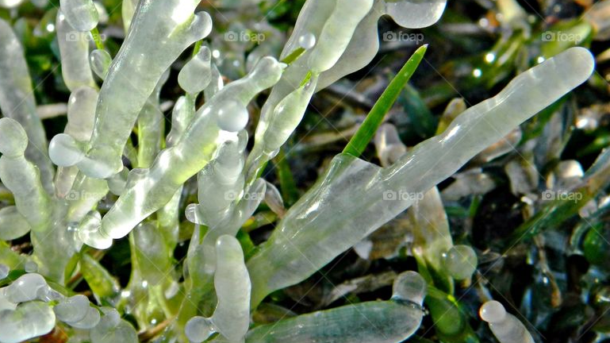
What depth does the camera see the white frozen stalk @ 400,181 at? Reply in plain English. -> Approximately 0.239 m.
What's the z-distance of the green grass blade @ 383,105 from the camera? Reply in plain English. -> I'd estimate 0.249 m.
Depth of the spot at 129,309 from the viewer? Reply in plain English. -> Looks like 0.263 m.
Is the spot at 44,82 nearer to the point the photo was taken from than the spot at 331,236? -> No.
